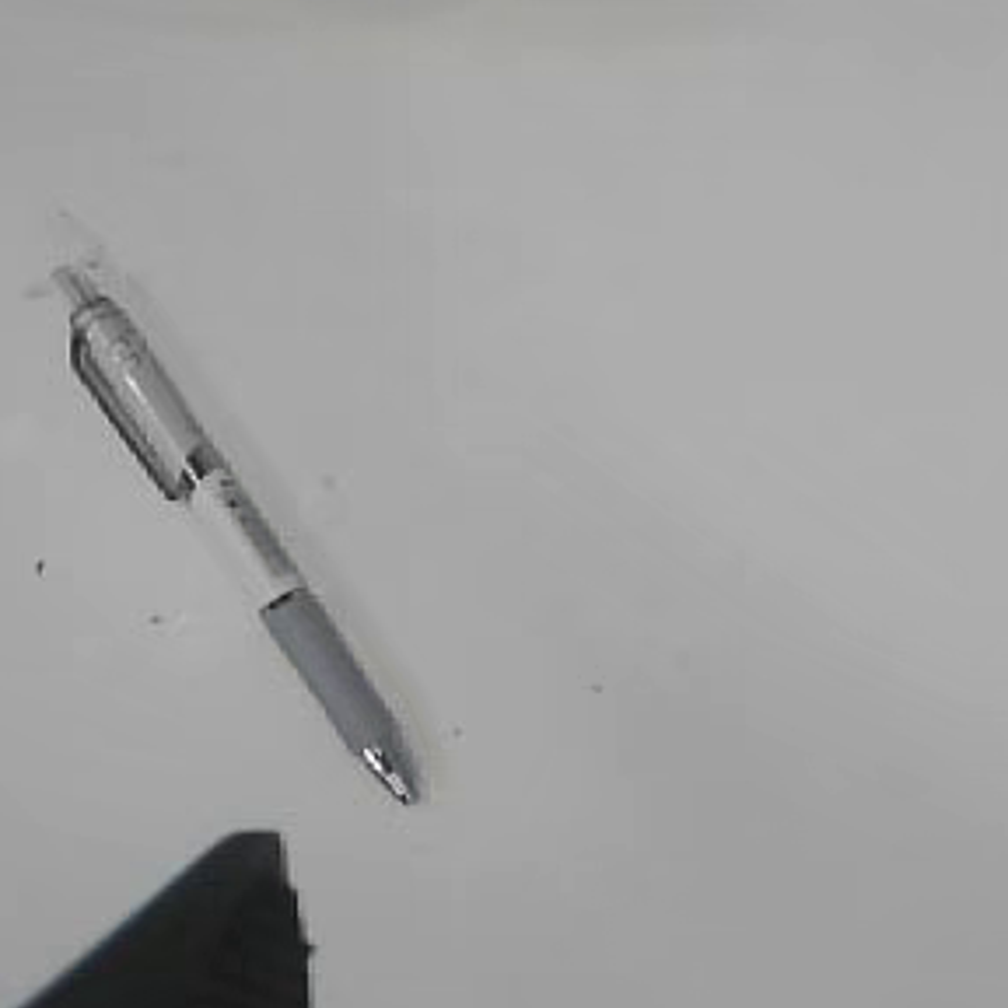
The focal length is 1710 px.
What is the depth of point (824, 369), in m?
0.415
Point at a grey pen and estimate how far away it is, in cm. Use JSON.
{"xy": [110, 355], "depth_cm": 40.0}
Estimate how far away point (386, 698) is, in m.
0.401
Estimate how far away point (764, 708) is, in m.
0.404
